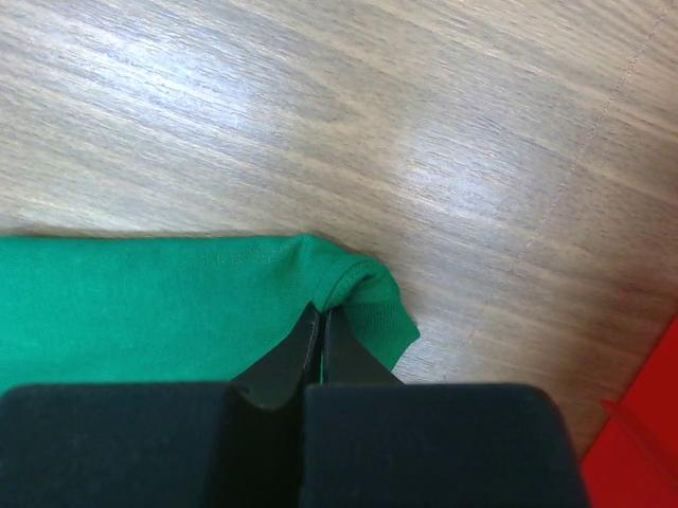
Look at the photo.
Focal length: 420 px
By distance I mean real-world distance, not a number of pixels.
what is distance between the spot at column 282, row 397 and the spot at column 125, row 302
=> Approximately 11.0 cm.
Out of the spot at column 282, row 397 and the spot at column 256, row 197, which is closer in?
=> The spot at column 282, row 397.
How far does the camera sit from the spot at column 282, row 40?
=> Approximately 12.9 cm.
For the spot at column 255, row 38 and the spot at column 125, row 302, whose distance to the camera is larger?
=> The spot at column 125, row 302.
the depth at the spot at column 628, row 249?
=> Approximately 14.4 cm.
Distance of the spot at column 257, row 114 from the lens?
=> Approximately 13.6 cm.
